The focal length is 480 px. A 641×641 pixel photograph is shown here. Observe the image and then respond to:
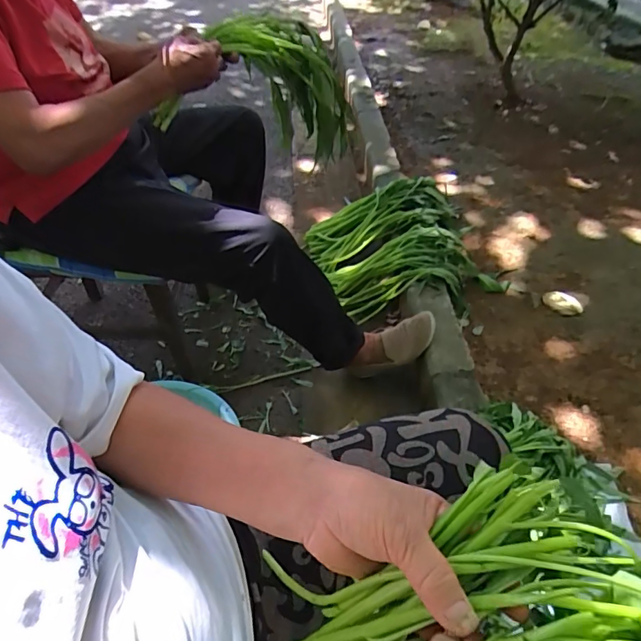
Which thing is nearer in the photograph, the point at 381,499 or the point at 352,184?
the point at 381,499

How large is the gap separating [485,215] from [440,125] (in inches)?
19.71

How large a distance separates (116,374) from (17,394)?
12.0cm

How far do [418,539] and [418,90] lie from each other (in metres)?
2.007

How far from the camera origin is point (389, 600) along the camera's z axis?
0.972 feet

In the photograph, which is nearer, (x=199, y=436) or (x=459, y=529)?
(x=459, y=529)

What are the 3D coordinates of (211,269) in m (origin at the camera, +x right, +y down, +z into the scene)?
(-0.178, -0.083, 0.780)

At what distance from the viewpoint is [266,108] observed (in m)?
1.862

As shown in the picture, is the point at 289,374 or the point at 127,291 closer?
the point at 289,374

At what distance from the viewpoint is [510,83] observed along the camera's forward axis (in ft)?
6.160

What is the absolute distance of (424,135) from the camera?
170.0 cm

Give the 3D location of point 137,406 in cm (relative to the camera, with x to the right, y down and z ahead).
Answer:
(-13.8, 6.5, 35.7)

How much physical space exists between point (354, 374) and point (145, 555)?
0.774 metres

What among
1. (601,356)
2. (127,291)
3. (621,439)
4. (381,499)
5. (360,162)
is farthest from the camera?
(360,162)

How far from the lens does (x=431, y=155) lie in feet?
5.483

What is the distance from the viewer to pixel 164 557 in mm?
323

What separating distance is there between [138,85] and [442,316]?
0.714m

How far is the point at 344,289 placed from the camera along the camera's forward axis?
1.221m

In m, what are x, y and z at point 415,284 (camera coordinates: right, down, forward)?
(0.217, -0.081, 1.111)

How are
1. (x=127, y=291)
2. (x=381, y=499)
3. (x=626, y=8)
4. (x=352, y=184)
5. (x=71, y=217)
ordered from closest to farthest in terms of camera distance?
(x=381, y=499), (x=71, y=217), (x=127, y=291), (x=352, y=184), (x=626, y=8)

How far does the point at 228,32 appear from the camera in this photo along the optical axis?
0.755 metres

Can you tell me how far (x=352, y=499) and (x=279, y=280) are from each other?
1.794 ft

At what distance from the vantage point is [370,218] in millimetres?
1258
